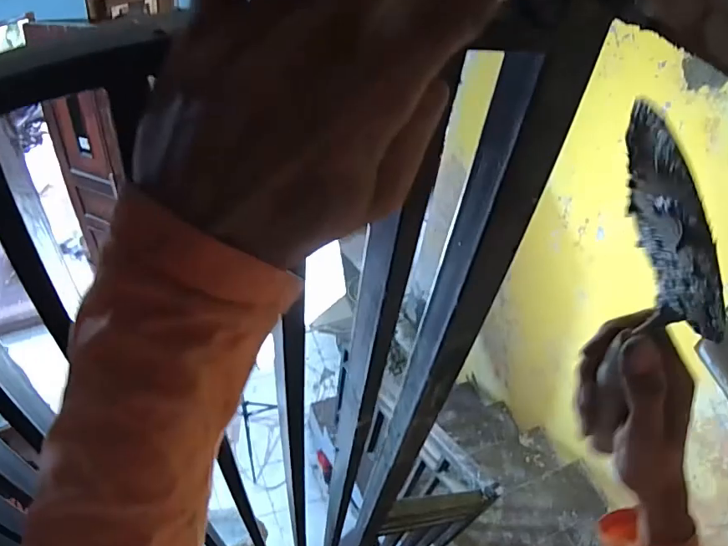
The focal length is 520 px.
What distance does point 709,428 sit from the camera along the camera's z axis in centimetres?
135.9

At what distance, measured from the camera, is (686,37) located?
0.16 meters

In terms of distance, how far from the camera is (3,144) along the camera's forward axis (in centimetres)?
16.7

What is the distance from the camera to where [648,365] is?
0.854 feet

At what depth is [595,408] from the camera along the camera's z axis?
321 millimetres

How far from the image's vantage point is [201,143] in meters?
0.15

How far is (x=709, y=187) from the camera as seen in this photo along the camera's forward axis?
48.79 inches

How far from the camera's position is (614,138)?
1565mm

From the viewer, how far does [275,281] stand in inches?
7.49
